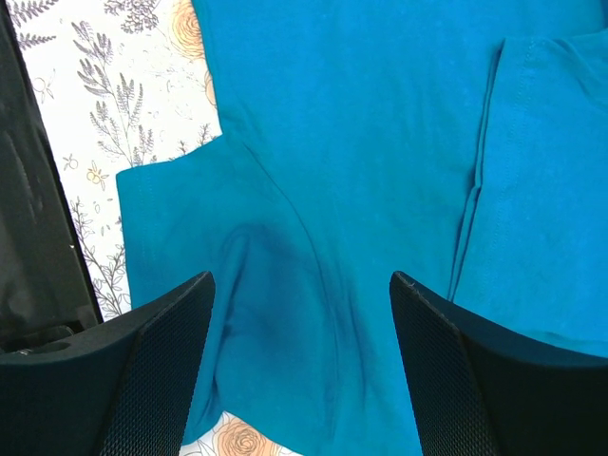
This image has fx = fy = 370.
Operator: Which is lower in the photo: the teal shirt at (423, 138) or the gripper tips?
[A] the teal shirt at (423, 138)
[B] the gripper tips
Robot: [B]
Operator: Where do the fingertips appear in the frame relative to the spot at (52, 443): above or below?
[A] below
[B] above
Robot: [B]
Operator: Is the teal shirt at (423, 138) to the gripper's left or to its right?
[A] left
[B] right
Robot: [B]
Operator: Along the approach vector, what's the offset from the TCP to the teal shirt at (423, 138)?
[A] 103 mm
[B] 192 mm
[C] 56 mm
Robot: [A]
